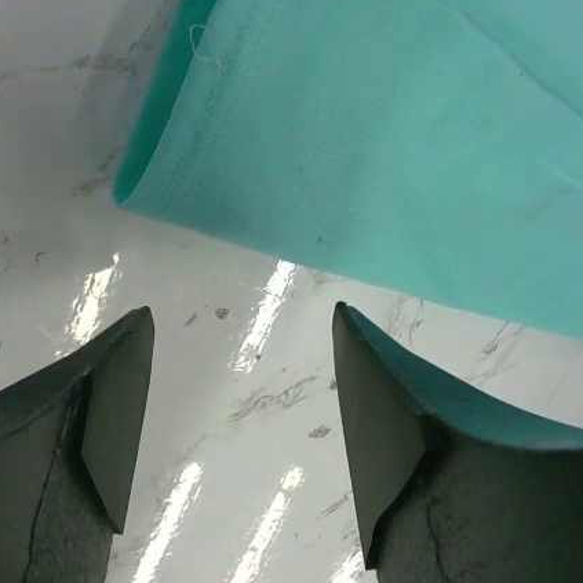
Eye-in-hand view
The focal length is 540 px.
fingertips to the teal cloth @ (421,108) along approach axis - 8.6 centimeters
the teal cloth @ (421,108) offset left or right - Right: 6.6 centimeters
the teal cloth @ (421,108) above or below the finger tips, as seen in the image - Above
